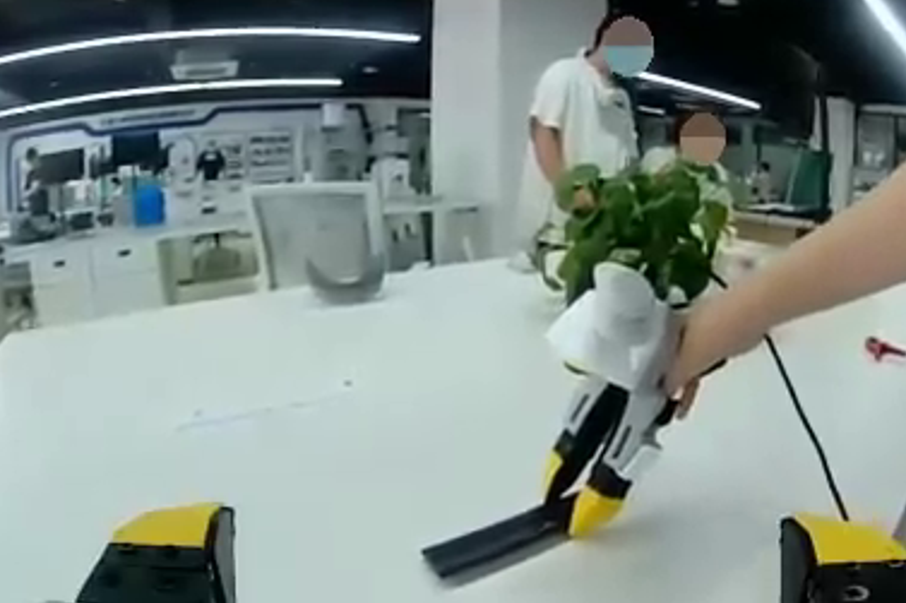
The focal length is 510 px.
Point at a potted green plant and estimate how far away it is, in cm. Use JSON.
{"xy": [657, 224], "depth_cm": 80.9}
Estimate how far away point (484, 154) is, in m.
3.23
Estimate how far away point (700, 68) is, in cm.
418.4
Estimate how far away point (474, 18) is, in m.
3.15
